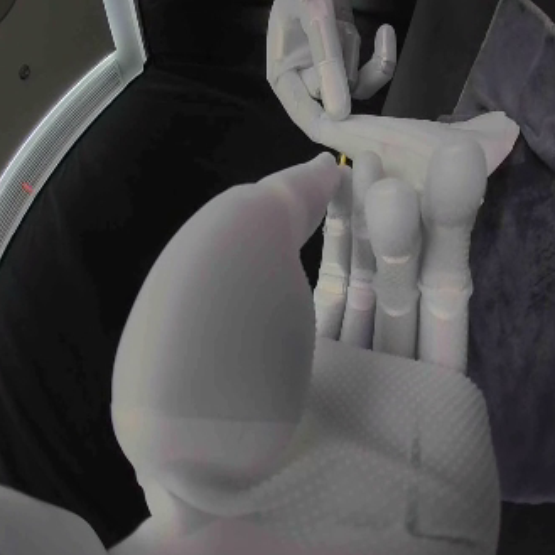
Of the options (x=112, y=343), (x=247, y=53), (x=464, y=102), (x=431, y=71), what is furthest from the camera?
(x=247, y=53)

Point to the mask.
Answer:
(412, 144)

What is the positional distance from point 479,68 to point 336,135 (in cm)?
18.5

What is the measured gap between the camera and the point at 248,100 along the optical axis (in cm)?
98.2

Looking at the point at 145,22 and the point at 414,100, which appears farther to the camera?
the point at 145,22

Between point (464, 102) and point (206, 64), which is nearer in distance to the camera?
point (464, 102)

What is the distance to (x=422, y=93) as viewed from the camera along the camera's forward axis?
0.963 ft

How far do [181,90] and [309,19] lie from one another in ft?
4.234

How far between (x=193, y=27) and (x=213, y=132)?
0.597 meters

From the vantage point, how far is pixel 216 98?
3.286 feet

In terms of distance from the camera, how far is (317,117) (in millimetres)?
152

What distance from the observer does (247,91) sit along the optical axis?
3.289 feet

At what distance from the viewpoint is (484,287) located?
13.7 cm

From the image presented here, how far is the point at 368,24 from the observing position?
1.997 ft

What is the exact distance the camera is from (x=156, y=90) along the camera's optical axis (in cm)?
106.3

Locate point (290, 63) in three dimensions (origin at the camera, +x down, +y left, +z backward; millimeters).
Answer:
(-142, -10, -155)

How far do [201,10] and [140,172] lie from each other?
0.762 metres

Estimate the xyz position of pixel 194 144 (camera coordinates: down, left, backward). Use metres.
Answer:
(-0.466, 0.380, -0.918)
